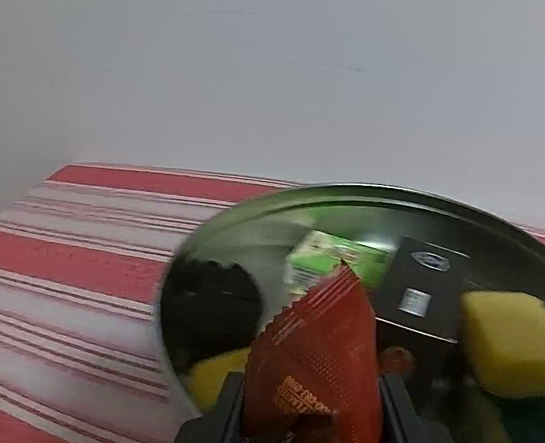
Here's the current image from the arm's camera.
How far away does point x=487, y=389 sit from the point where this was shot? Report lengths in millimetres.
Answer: 157
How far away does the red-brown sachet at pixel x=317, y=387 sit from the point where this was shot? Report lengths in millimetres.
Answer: 87
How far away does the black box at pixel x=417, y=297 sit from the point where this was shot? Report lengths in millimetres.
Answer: 189
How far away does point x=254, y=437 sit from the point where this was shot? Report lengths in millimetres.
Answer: 93
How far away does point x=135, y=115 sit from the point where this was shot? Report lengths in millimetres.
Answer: 444
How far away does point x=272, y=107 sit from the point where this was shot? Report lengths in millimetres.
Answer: 415
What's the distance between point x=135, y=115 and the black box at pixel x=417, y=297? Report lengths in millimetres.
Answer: 368
